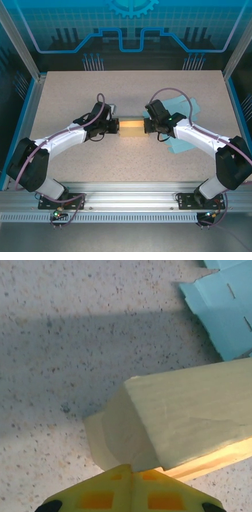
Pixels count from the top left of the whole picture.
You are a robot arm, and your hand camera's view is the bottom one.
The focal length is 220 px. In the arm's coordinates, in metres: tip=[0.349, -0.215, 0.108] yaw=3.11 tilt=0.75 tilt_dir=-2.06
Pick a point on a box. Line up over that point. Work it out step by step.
Box: pixel (214, 413)
Where the gripper would land: (86, 458)
Offset right in the picture ≈ 0.030 m
Offset up in the picture ≈ 0.027 m
Picture right, in the arm's axes = (cos(yaw), sin(yaw)) = (cos(3.11), sin(3.11)) = (-1.000, 0.032)
Picture up, in the arm's axes = (-sin(yaw), cos(yaw)) = (-0.032, -1.000)
Move = offset right × picture right + offset up × picture up = 0.030 × (-1.000, 0.032) + 0.027 × (-0.032, -1.000) = (-0.031, -0.026) m
New position = tip + move = (0.349, -0.215) + (-0.031, -0.026) = (0.318, -0.241) m
Distance to move = √((-0.031)² + (-0.026)²) = 0.040 m
Lined up already (within 0.02 m)? 0.040 ≥ 0.02, so no
